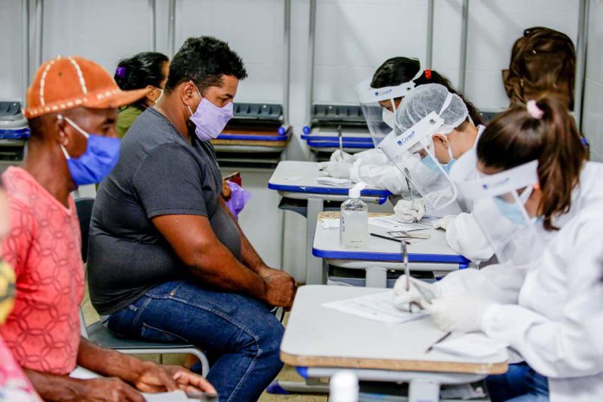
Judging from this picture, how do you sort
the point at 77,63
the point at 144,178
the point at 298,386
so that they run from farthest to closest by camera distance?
the point at 298,386 > the point at 144,178 > the point at 77,63

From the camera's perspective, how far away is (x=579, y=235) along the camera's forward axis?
1617 mm

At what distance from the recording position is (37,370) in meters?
1.57

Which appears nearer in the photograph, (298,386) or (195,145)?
(195,145)

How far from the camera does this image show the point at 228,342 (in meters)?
2.33

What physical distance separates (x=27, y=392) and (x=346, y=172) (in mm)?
2685

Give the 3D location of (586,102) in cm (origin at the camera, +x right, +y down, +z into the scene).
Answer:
(152, -52, 430)

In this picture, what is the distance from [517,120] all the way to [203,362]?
1147mm

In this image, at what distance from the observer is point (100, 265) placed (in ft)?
7.70

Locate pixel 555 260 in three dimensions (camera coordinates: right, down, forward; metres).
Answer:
(0.53, 0.12, 1.68)

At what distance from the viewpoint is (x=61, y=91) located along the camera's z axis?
1572 mm

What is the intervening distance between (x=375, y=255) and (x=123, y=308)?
0.76 m

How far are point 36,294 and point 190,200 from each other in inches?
31.5

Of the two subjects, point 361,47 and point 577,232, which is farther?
point 361,47

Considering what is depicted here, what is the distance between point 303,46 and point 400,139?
1965 millimetres

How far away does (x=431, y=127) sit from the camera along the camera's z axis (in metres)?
2.76

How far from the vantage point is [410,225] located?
111 inches

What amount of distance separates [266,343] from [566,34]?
9.71 feet

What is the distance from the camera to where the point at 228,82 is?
8.63 ft

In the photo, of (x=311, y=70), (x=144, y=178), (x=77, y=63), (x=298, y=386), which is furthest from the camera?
(x=311, y=70)

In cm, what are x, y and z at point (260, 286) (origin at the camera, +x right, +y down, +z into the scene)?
(-13, 26, 250)

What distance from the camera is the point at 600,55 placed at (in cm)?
402
